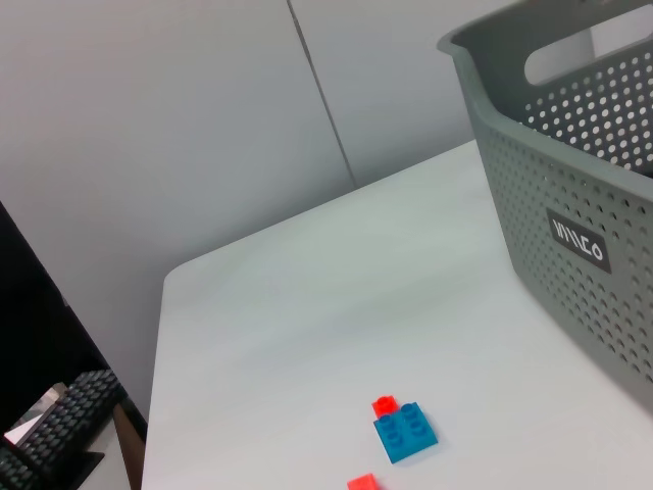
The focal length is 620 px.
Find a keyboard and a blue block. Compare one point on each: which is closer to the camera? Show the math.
Keyboard: pixel (52, 434), depth ~ 90.4 cm
Blue block: pixel (405, 432), depth ~ 39.3 cm
Depths: 39.3 < 90.4
Closer: blue block
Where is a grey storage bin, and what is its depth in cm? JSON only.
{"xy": [532, 174], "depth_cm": 35.9}
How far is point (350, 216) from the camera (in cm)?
74.3
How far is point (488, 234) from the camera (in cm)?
59.3
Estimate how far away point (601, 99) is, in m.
0.506
